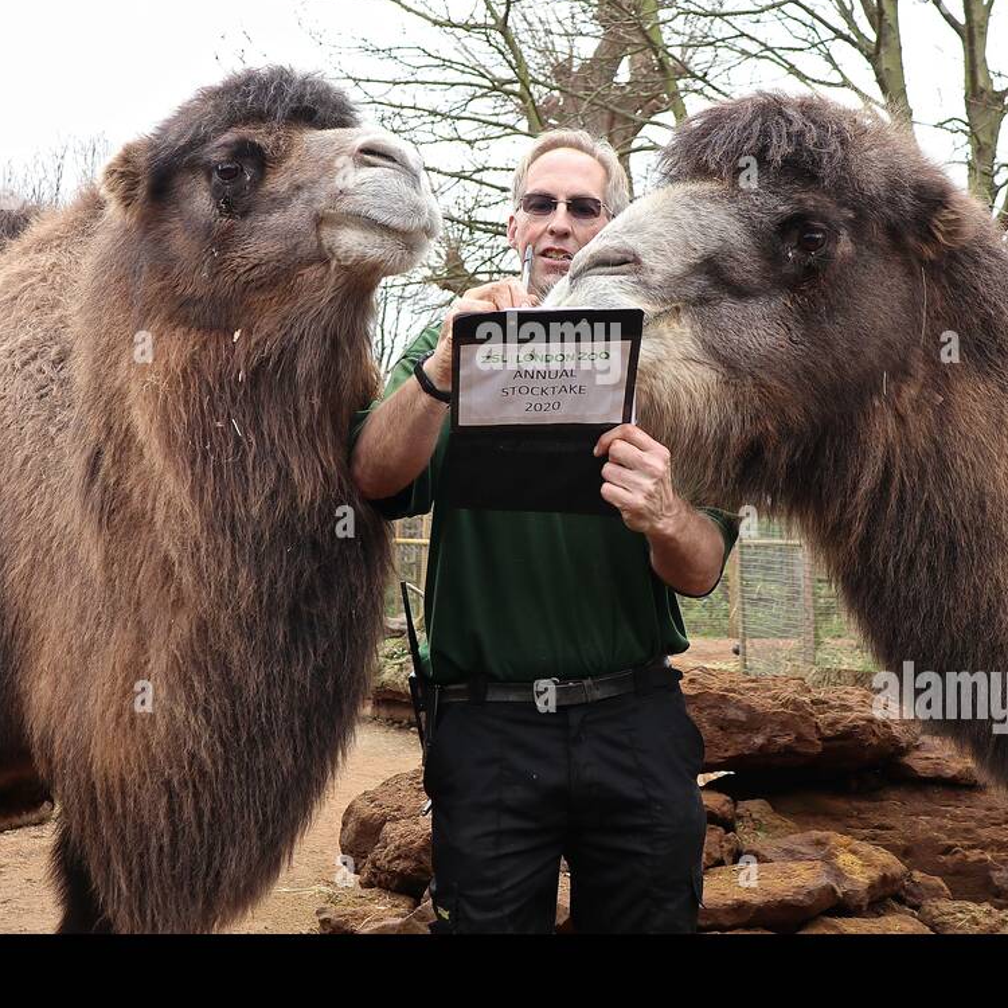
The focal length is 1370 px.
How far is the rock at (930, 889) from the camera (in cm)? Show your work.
Endpoints: (901, 895), (953, 895)
True size ≈ 22.5 cm
Size in pixels = 953 − 901 = 52 px
Distance from the camera = focal length × true size / size in pixels = 1370 × 22.5 / 52 = 592.8 cm
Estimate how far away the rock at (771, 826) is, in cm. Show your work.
Endpoints: (735, 829), (801, 829)
True size ≈ 30.2 cm
Size in pixels = 801 − 735 = 66 px
Distance from the camera = focal length × true size / size in pixels = 1370 × 30.2 / 66 = 626.9 cm
